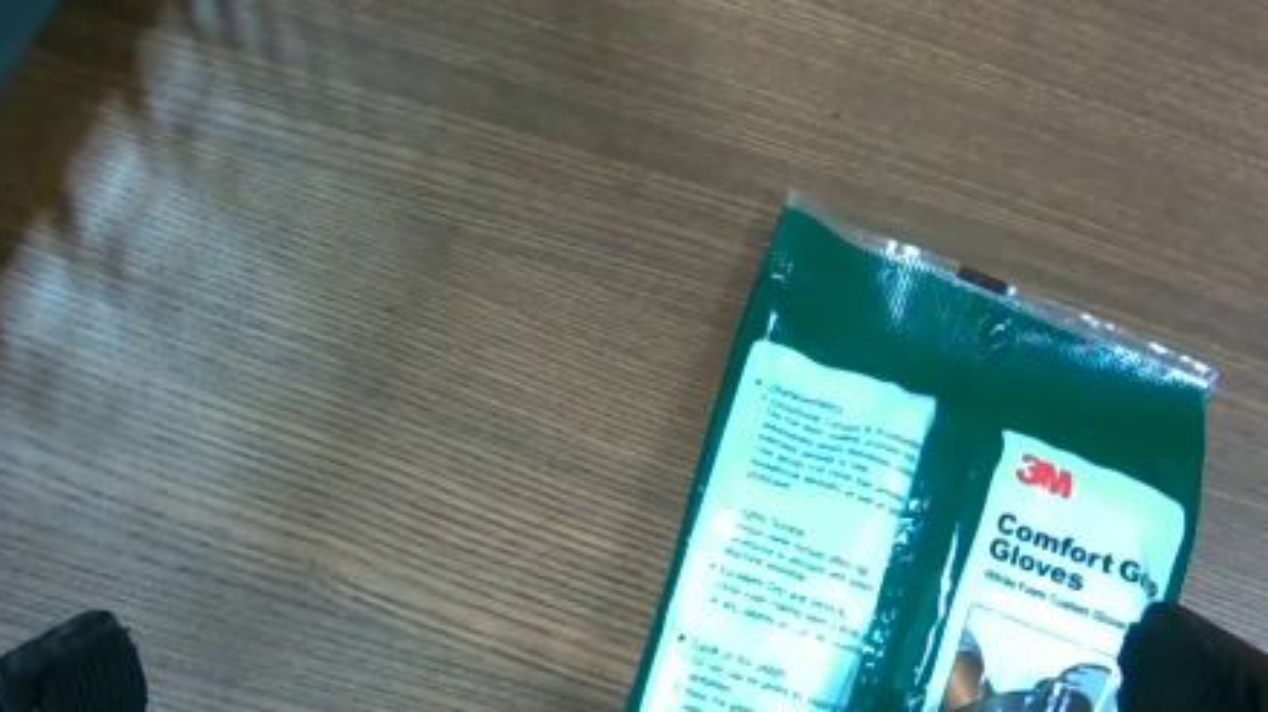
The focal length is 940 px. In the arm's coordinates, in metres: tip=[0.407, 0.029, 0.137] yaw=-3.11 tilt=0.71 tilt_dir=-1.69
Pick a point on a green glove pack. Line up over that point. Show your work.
Green glove pack: pixel (942, 522)
Going straight down, the gripper lands at: (555, 603)
Error right in the image ≈ 0.097 m
Error up in the image ≈ 0.022 m
Image right, in the arm's axes = (cos(yaw), sin(yaw)) = (cos(-3.11), sin(-3.11)) = (-1.000, -0.032)
Image up, in the arm's axes = (-sin(yaw), cos(yaw)) = (0.032, -1.000)
Move = error right × image right + error up × image up = 0.097 × (-1.000, -0.032) + 0.022 × (0.032, -1.000) = (-0.096, -0.025) m
New position = tip + move = (0.407, 0.029) + (-0.096, -0.025) = (0.311, 0.004) m
Distance to move = √((-0.096)² + (-0.025)²) = 0.099 m
Lined up already (within 0.02 m)? 0.099 ≥ 0.02, so no
